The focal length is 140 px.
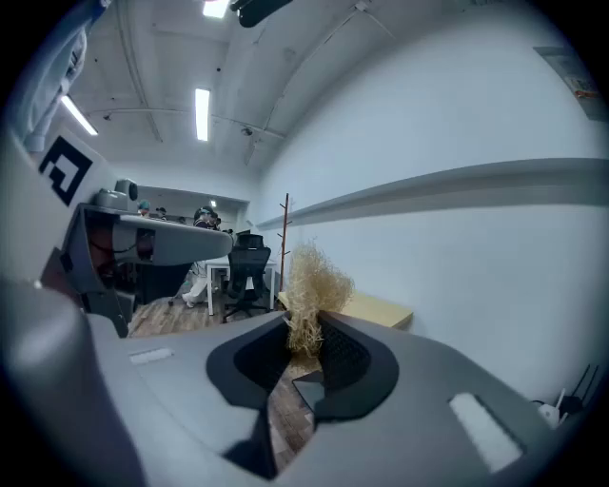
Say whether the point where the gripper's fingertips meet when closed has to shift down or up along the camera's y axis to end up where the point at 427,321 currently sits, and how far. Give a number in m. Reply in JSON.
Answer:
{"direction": "down", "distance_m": 0.381}

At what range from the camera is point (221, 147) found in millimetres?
2815

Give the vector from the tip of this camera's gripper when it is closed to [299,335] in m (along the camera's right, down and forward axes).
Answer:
(0.002, 0.013, -0.016)

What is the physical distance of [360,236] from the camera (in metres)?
1.083

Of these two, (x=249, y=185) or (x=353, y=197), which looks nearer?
(x=353, y=197)

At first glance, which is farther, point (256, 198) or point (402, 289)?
point (256, 198)

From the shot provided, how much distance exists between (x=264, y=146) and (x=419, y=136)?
10.387ft

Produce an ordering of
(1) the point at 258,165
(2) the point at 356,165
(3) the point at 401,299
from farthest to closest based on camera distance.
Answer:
1. (1) the point at 258,165
2. (2) the point at 356,165
3. (3) the point at 401,299

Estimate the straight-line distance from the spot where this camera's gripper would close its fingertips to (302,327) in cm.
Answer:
1.7

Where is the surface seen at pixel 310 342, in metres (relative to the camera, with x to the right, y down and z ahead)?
(0.003, 0.073, 0.090)

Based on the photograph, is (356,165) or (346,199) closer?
(356,165)

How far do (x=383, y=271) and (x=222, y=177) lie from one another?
4.204 meters

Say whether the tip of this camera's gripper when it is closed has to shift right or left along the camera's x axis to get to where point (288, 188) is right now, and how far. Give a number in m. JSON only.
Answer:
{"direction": "left", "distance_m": 0.243}

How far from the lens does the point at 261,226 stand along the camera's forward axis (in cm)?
343.3

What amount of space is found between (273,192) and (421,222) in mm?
2412

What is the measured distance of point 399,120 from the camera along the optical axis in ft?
2.046

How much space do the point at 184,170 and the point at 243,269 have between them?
338.8cm

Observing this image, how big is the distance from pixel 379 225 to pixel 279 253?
1826 millimetres

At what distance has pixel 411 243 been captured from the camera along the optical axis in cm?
73.7

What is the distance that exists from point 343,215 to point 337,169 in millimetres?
402

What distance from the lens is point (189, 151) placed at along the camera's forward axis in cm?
271.9

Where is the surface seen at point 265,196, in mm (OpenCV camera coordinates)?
(-925, -1016, 3076)

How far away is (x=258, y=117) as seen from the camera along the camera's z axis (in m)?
1.928

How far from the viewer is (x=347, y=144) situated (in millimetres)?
1023

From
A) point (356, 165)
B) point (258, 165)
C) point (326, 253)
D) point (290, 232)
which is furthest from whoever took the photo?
point (258, 165)

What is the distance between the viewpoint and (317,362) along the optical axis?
9.2 cm

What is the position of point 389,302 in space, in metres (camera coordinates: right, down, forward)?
(0.535, 0.395, 0.804)
